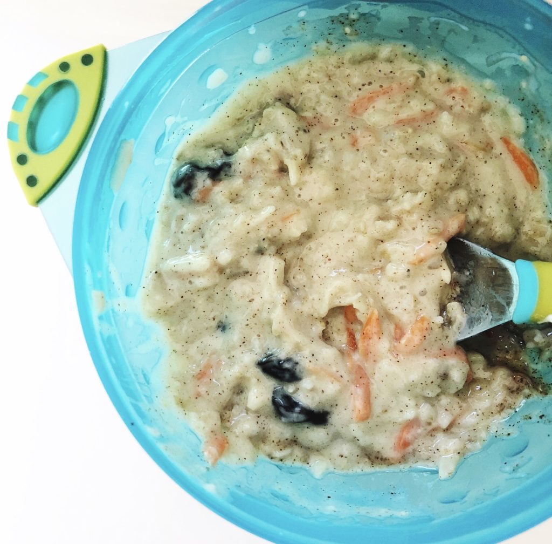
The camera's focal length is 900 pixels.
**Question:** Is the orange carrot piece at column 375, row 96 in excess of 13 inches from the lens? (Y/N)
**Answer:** N

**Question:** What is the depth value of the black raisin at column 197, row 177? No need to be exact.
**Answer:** approx. 9 inches

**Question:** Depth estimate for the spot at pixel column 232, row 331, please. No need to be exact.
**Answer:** approx. 10 inches

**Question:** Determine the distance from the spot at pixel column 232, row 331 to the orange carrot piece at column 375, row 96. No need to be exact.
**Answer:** approx. 3 inches

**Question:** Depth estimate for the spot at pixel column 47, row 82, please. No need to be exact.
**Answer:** approx. 10 inches

